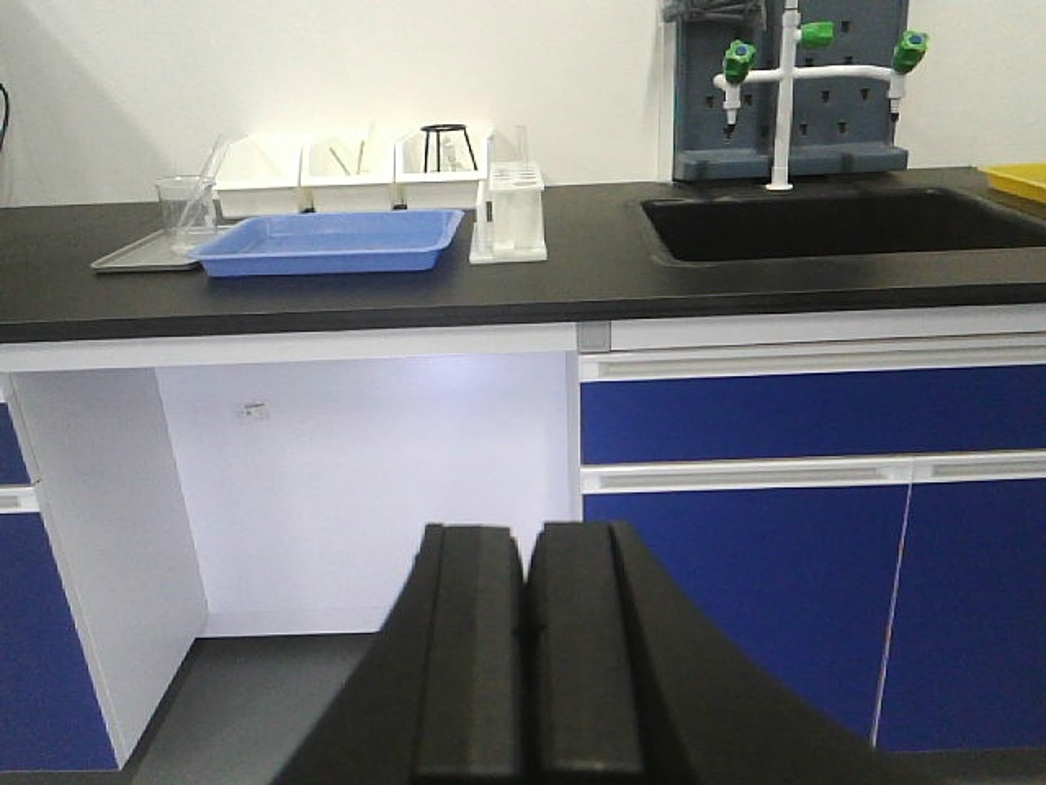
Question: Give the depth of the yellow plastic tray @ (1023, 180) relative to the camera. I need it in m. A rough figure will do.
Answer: Depth: 1.24m.

